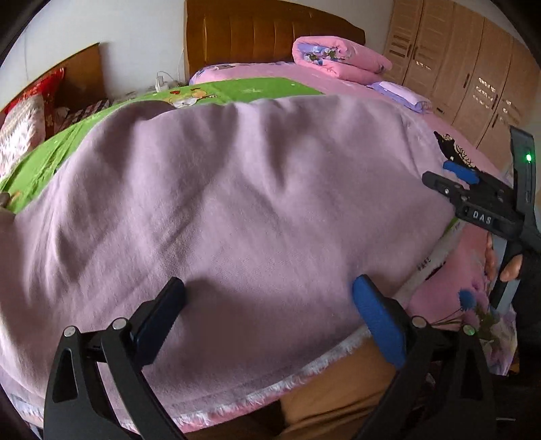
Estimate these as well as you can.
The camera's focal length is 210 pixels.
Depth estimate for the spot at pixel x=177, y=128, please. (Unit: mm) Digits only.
154
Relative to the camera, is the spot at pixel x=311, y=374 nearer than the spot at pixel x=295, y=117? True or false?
true
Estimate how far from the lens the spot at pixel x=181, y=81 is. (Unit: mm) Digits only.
1186
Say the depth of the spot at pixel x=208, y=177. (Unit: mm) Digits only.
144
